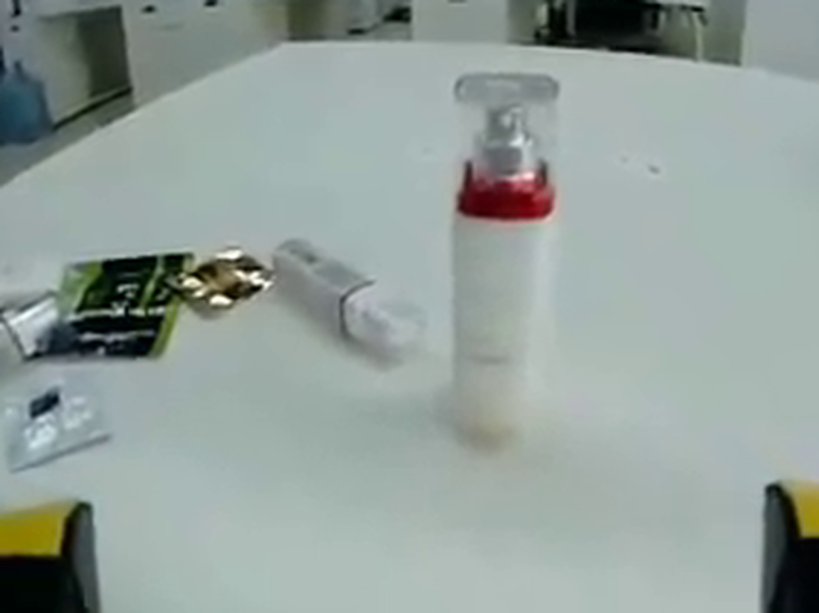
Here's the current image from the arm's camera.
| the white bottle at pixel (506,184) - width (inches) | 1.5 |
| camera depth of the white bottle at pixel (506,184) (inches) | 9.0 |
